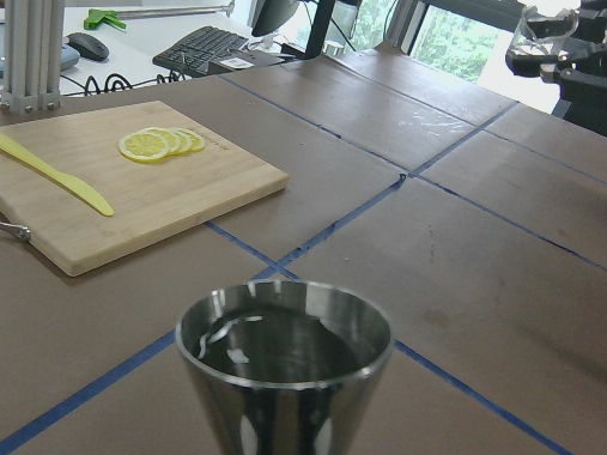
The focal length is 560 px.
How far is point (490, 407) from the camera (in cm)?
46.5
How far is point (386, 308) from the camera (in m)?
0.549
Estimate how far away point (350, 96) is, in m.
1.147
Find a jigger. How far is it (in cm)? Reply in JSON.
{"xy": [285, 357], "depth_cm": 17.9}
